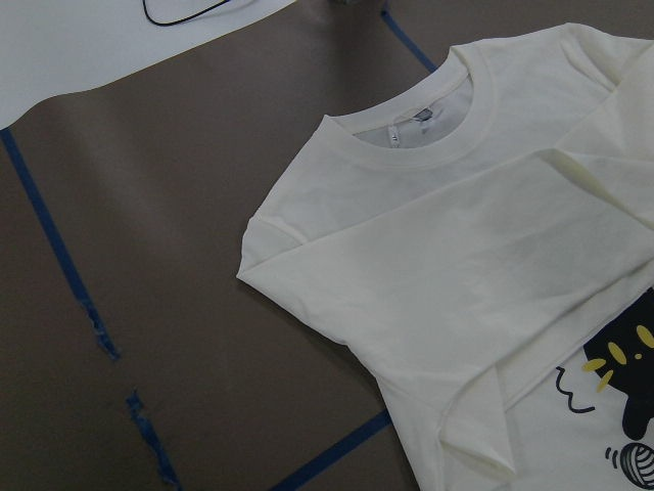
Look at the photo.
**Question:** How far from the camera would you say the surface at (162, 408) is? Answer in a sentence.
**Answer:** The depth is 34.9 centimetres.

**Question:** Given the surface at (479, 211) and the surface at (338, 473), return the one farther from the camera. Answer in a sentence.
**Answer:** The surface at (479, 211) is the more distant one.

**Question:** The surface at (520, 341) — depth? Answer in a sentence.
**Answer:** The surface at (520, 341) sits about 37.6 centimetres away.

**Question:** Range to the surface at (639, 459)? Tell me briefly.
**Answer:** About 34.5 centimetres.

**Question:** How far does the surface at (520, 341) sit from the surface at (117, 286)? Answer in a sentence.
**Answer:** The distance is about 32.6 centimetres.

**Question:** Please estimate how far the surface at (107, 191) lies from the surface at (479, 211). Tell me briefly.
**Answer:** Close to 33.0 centimetres.

**Question:** i need the depth for the surface at (107, 191)
Answer in a sentence.
**Answer:** Its depth is about 42.0 centimetres.

